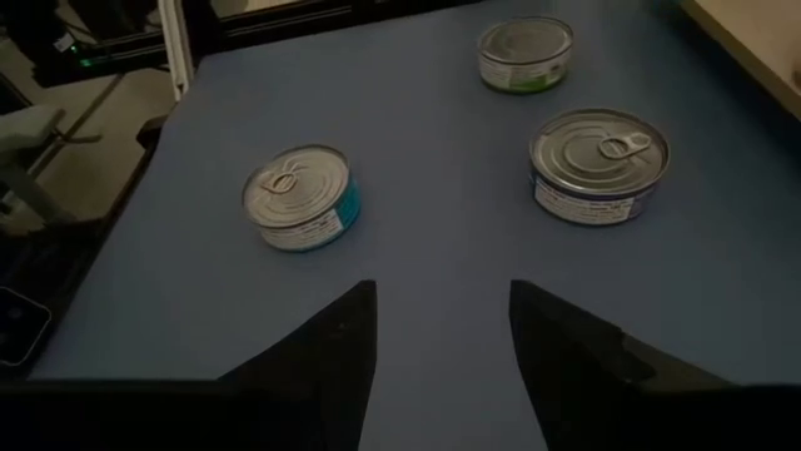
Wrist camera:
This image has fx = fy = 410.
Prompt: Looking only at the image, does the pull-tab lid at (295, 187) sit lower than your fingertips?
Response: no

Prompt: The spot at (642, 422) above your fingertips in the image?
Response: no

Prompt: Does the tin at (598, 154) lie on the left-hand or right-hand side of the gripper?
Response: right

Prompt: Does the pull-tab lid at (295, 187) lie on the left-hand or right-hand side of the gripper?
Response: left

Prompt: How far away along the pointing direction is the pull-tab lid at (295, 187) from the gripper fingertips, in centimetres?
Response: 19.9 cm

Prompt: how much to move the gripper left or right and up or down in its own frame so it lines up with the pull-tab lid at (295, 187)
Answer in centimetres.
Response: left: 9.1 cm and down: 2.3 cm

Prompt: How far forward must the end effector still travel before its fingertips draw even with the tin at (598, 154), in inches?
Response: 6.6 in

